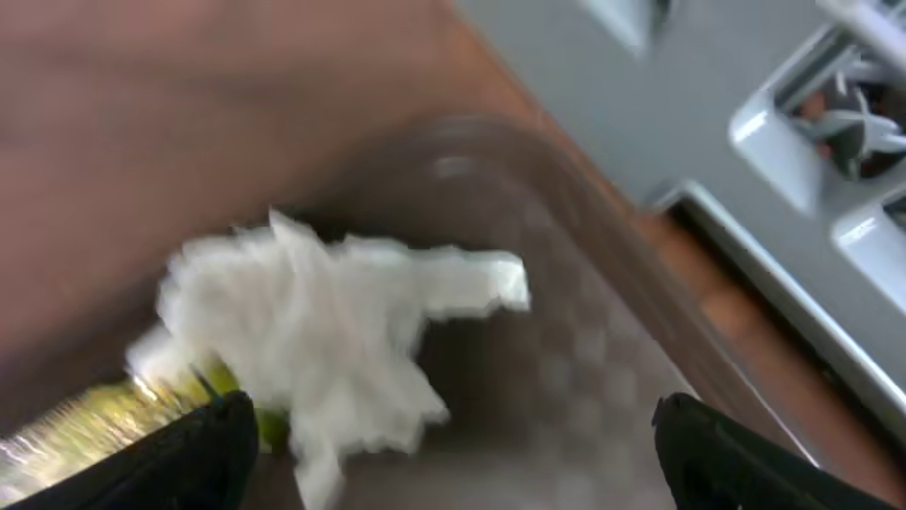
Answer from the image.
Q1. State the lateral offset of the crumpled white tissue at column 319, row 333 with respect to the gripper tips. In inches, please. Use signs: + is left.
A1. 1.6

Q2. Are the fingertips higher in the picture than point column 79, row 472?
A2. yes

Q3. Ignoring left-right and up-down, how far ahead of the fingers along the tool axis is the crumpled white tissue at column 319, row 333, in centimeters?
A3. 4.3

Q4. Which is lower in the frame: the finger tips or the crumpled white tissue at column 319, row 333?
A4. the finger tips

